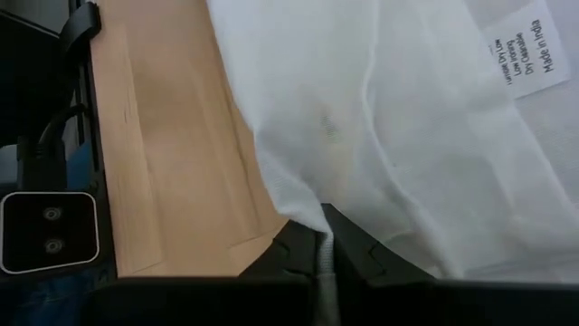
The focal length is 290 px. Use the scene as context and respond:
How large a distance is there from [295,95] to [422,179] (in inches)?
2.42

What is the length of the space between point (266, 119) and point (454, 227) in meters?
0.081

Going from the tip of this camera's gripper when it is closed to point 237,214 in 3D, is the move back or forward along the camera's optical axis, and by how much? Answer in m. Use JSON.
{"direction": "forward", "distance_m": 0.031}

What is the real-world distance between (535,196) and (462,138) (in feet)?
0.084

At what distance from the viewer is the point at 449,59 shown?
0.328 feet

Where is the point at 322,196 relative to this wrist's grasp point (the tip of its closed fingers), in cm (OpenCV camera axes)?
(0.1, -0.6, 0.7)

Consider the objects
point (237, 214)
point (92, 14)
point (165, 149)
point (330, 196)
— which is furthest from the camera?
point (92, 14)

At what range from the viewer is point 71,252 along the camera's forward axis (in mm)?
165

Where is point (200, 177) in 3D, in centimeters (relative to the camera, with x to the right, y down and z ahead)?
(-4.8, 0.7, 15.5)

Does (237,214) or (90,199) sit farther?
(90,199)

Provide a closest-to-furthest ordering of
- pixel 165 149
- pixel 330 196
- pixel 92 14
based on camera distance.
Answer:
pixel 330 196 < pixel 165 149 < pixel 92 14

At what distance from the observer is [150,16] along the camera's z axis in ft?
0.639

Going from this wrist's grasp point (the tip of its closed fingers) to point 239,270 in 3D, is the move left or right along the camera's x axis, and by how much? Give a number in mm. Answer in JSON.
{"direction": "left", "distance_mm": 35}

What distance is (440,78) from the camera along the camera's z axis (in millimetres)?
100

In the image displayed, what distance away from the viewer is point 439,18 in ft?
0.339

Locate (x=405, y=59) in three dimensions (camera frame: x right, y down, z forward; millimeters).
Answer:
(42, -38, 107)

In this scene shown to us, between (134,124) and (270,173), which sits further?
(134,124)

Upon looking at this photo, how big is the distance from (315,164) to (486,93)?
6.3cm

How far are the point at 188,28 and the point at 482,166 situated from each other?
167 mm

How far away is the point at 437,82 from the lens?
0.100 m

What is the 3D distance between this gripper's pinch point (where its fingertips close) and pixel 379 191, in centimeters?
2.3

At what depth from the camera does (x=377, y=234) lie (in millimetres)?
104

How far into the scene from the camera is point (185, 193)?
6.27 inches

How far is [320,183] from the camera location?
0.384 ft

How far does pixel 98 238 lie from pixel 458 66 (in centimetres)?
20.8

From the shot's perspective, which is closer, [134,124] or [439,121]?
[439,121]

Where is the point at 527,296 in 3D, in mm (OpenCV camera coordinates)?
(29, 16, 35)
